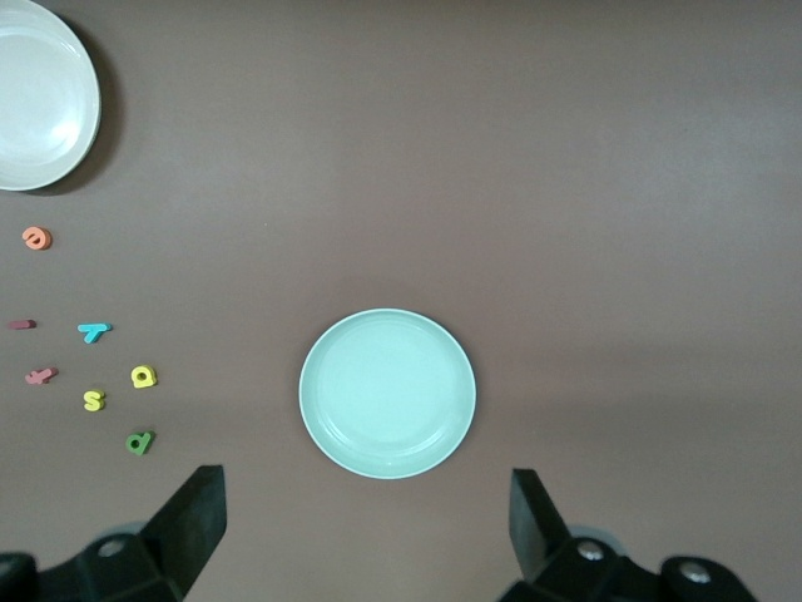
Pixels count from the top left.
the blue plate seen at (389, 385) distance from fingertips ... 40 cm
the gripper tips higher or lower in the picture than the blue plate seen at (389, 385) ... lower
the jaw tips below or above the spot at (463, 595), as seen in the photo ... above
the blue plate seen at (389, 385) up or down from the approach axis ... down
